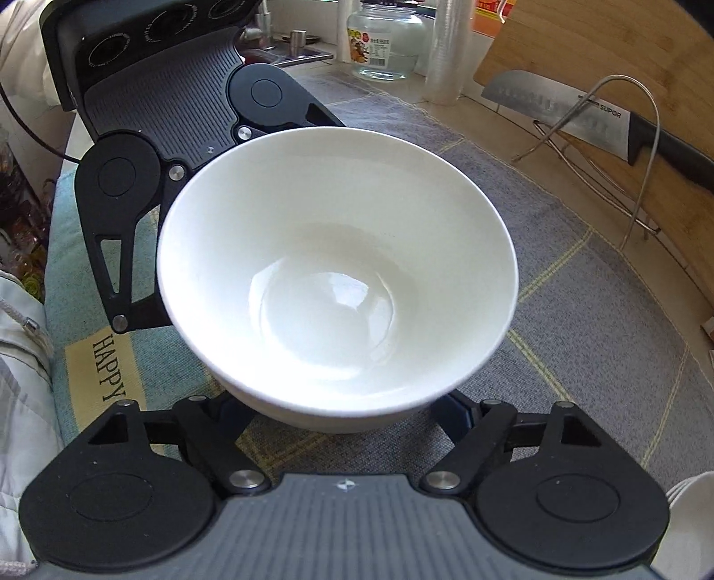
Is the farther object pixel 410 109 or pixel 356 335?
pixel 410 109

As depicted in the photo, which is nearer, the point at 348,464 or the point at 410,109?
the point at 348,464

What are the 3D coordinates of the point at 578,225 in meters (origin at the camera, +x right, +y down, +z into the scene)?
(0.211, -0.071, 0.240)

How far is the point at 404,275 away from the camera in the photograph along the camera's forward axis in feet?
0.438

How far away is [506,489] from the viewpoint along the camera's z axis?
0.050 metres

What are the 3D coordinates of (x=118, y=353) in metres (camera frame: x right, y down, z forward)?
(-0.136, 0.029, 0.164)

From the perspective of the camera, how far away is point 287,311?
13.1 centimetres

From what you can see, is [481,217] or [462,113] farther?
[462,113]

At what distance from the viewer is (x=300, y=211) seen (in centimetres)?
12.8

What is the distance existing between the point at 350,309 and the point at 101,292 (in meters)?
0.110

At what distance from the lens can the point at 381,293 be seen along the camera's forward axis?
0.448ft

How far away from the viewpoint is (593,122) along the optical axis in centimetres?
20.2

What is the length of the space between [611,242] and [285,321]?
0.981ft

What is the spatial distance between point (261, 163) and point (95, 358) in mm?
158

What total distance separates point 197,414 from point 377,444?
0.305 feet

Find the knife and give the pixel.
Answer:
(615,128)

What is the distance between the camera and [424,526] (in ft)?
0.146

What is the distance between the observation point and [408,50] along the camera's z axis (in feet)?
1.188
